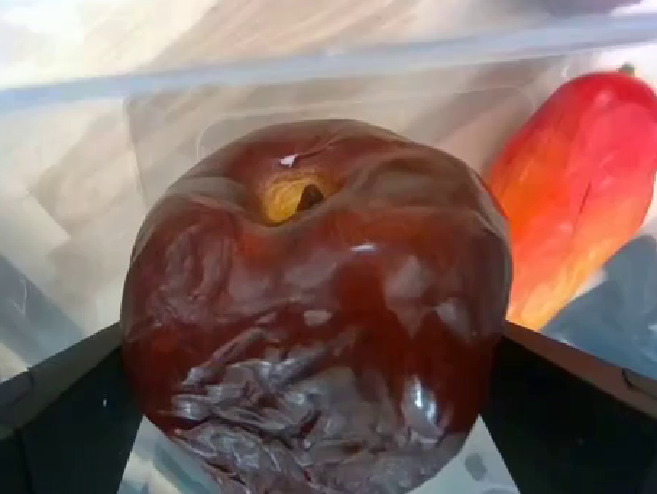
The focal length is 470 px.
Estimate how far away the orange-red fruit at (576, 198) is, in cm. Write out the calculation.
Actual size ≈ 6.2 cm
Edge pixels: (511, 139), (624, 243)
Size in pixels = √((624 - 511)² + (243 - 139)²) = 154 px
Distance = focal length × actual size / size in pixels = 470 × 6.2 / 154 = 18.9 cm
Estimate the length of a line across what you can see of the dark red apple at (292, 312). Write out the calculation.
Actual size ≈ 6.7 cm
Edge pixels: (122, 312), (505, 312)
Size in pixels = 505 - 122 = 383 px
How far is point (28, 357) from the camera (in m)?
0.239
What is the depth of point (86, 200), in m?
0.207
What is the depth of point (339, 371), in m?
0.073
